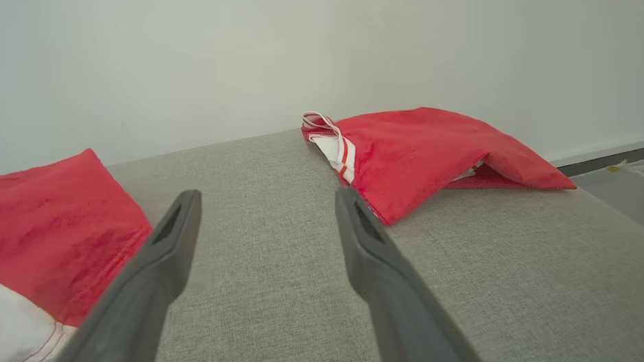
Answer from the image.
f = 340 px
In camera coordinates, the garment near (14, 225) has a depth of 7.8 in.
Between the spot at (607, 327) and the spot at (509, 153), the object deeper in the scene is the spot at (509, 153).
From the lens, the spot at (265, 268) is about 9.4 in away.
The range from the camera to the spot at (87, 102) is 21.2 in.
Measured from the camera, the spot at (262, 235) is 10.5 in away.
Of the two, the spot at (489, 274) and the spot at (213, 92), the one nearest the camera is the spot at (489, 274).
In the real scene, the spot at (262, 235) and the spot at (489, 274) are separated by 6.5 in, point to point.
The Euclidean distance from the spot at (265, 268) to the spot at (509, 153) measures 8.7 in.
